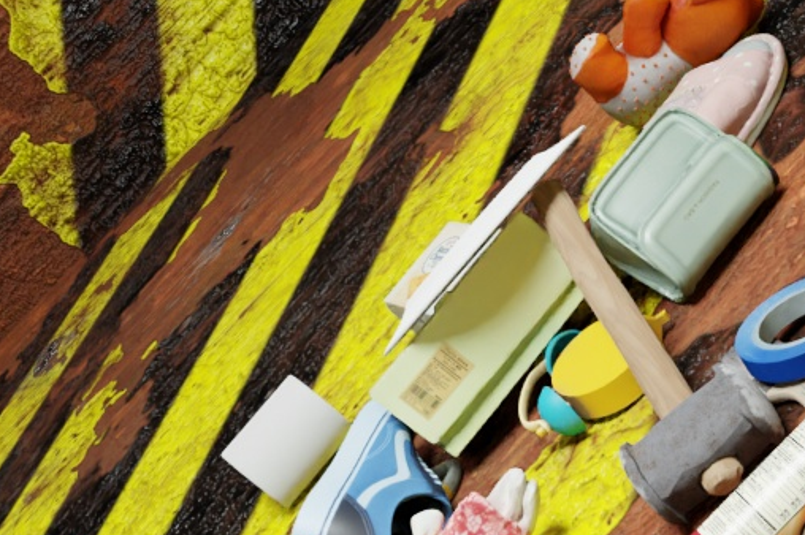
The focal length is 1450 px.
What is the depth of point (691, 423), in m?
0.97
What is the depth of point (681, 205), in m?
1.07
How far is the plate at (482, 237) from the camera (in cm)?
116.3
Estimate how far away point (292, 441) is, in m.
1.32
